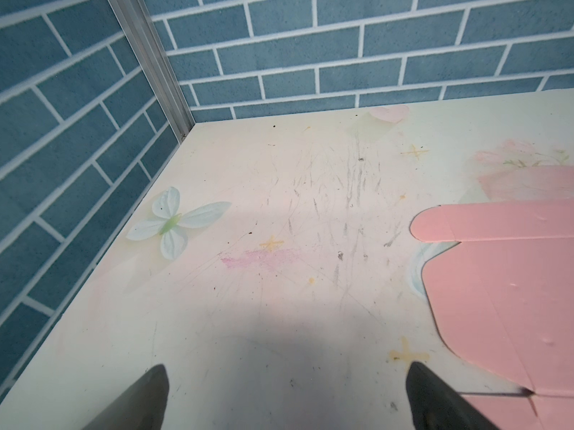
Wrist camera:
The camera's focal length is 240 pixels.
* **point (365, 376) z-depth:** 6 in
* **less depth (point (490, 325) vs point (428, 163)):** point (490, 325)
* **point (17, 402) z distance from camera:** 7 in
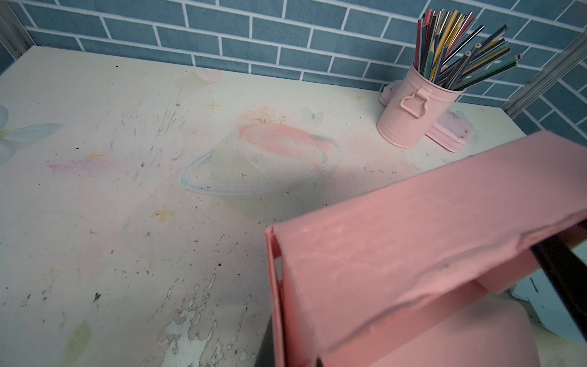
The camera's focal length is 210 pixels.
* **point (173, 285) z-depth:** 9 in
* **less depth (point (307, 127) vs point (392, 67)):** point (307, 127)
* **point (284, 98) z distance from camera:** 17 in
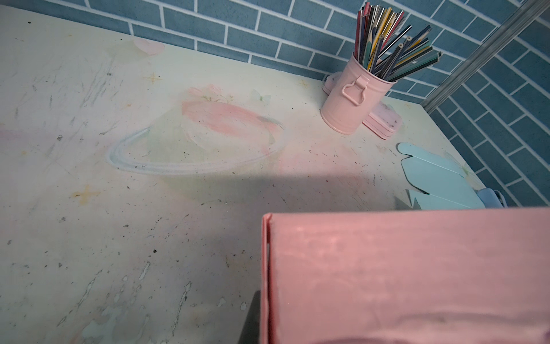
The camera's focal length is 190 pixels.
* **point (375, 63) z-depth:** 14 in
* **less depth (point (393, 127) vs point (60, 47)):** point (60, 47)
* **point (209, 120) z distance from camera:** 13 in
